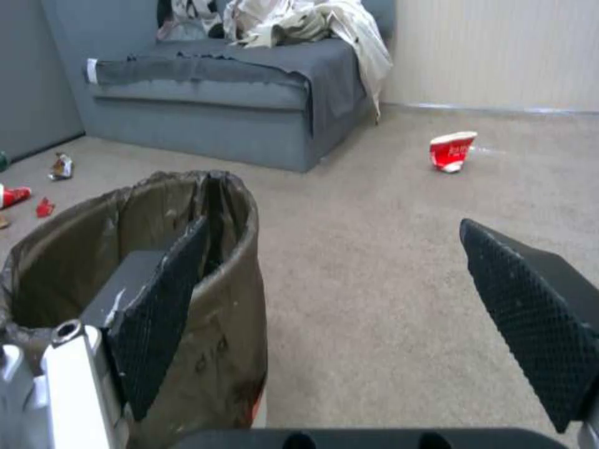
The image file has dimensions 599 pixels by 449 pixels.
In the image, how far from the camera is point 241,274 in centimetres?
29.6

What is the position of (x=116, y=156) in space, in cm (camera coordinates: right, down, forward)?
(-83.4, -25.3, 138.6)

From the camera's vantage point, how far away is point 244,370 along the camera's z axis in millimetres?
329

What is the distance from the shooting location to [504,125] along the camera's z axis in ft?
3.92

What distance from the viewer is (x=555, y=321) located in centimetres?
8.1

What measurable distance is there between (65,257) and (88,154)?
1.36 meters

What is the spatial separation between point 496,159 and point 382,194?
424mm

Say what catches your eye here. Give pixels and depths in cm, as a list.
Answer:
- trash can (205, 337): 28.0 cm

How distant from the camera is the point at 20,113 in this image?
4.750 feet

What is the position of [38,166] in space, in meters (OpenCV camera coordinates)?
(-1.203, -0.221, 1.391)

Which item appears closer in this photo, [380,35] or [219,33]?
[380,35]

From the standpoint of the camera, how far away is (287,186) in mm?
992

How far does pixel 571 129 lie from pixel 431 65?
55.9 cm

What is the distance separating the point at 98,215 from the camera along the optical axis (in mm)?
384

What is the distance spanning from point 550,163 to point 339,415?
0.94 meters

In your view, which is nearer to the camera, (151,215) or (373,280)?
(151,215)

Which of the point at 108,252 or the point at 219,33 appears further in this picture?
the point at 219,33

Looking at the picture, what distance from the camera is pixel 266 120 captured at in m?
1.03
